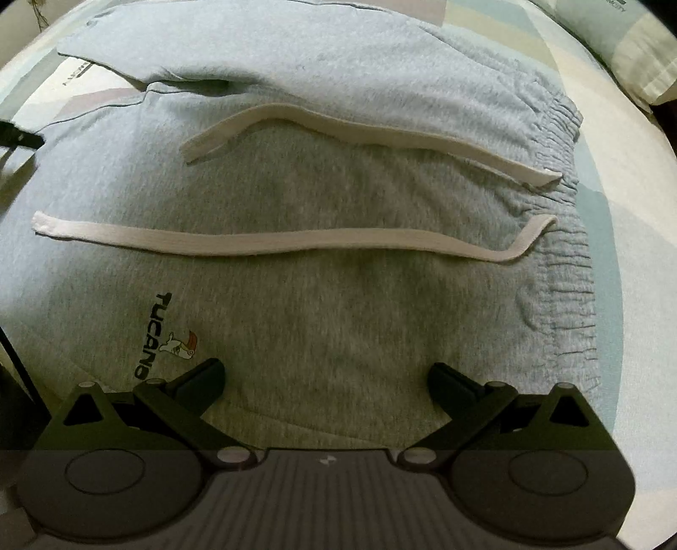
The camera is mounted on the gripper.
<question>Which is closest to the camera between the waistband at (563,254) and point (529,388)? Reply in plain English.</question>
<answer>The waistband at (563,254) and point (529,388) differ in depth, and the closer of them is point (529,388).</answer>
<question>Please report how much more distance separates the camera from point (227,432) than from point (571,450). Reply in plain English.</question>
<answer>From the camera, point (227,432) is more distant than point (571,450) by 8.2cm.</answer>
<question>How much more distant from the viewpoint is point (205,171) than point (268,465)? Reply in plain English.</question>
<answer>Depth-wise, point (205,171) exceeds point (268,465) by 12.3cm.</answer>
